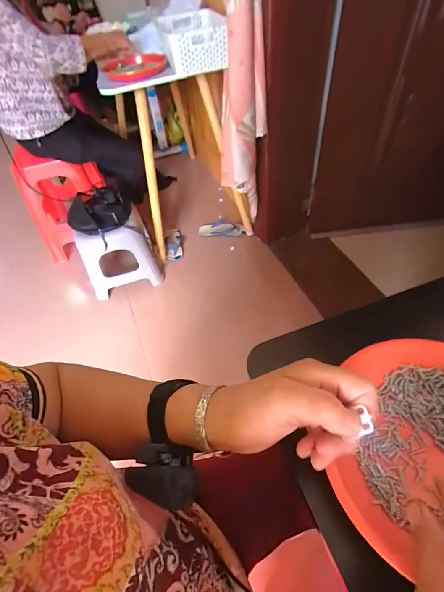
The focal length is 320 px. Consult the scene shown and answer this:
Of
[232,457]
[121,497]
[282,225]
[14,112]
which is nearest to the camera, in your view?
[121,497]

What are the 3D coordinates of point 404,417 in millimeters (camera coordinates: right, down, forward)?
(167, 112, 287)

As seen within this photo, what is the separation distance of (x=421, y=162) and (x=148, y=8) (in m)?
1.313

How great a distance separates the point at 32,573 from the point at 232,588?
0.724 feet

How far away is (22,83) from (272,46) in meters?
0.865

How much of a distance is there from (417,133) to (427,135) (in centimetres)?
3.9

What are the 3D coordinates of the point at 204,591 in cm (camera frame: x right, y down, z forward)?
(-1.4, 23.7, 24.5)

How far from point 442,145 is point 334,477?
1427 mm

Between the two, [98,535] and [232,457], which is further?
[232,457]

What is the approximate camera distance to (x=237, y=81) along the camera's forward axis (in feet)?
3.203

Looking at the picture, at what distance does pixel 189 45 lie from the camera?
3.144 ft

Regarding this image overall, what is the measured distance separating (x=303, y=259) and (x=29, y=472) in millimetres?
1433

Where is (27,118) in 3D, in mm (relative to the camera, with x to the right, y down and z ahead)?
(-723, -654, 1204)

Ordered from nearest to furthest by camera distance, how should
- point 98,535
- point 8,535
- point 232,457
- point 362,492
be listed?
point 8,535 → point 98,535 → point 362,492 → point 232,457

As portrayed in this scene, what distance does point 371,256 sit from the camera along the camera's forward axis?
162.1 cm

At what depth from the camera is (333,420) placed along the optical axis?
0.199m

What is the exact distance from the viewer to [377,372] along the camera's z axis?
0.311 meters

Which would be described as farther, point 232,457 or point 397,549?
point 232,457

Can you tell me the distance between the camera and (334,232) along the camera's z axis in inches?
62.12

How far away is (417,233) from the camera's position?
1.511m

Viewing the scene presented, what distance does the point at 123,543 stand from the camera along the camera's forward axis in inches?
7.48

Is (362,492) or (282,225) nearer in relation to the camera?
(362,492)

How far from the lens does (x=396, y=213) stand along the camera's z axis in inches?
57.96
